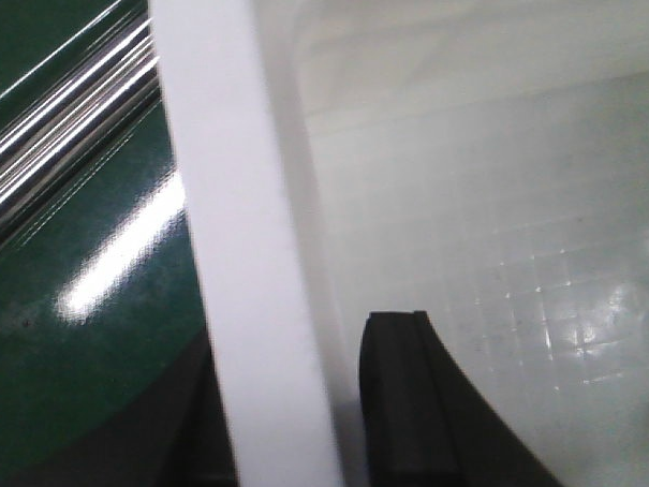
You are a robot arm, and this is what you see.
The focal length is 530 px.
pixel (324, 429) or pixel (484, 288) in front: Pixel (324, 429).
closest between pixel (425, 410) and pixel (608, 9): Pixel (425, 410).
distance from pixel (108, 147) to pixel (632, 176): 15.5 inches.
camera range to pixel (632, 176): 12.0 inches.
pixel (156, 481) observed depth: 2.5 inches.
